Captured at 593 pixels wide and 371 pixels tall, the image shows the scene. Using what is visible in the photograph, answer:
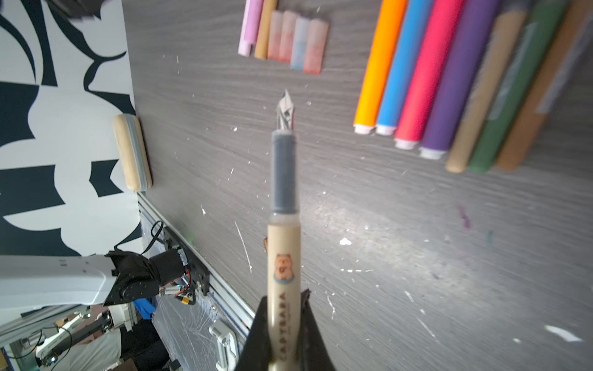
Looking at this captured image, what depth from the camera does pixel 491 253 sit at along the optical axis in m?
0.136

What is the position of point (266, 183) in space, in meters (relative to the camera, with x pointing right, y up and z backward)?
(-0.024, 0.004, -0.263)

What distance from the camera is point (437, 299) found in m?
0.162

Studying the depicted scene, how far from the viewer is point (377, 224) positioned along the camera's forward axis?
0.181 m

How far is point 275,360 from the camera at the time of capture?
0.072 metres

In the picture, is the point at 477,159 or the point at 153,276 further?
the point at 153,276

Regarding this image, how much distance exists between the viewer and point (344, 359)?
0.234 m

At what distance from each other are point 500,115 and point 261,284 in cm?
30.5

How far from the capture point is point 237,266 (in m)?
0.349

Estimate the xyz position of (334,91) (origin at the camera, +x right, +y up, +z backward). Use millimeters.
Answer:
(44, 79, -183)

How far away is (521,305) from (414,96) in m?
0.142

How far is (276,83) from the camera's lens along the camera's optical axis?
222 mm

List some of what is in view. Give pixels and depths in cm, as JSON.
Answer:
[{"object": "little animal", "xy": [283, 269], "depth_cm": 7.3}]

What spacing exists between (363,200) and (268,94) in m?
0.148

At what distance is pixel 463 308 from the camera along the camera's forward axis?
0.152 m

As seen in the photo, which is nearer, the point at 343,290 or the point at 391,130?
the point at 391,130

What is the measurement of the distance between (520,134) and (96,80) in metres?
0.736

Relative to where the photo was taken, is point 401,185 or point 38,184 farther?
point 38,184
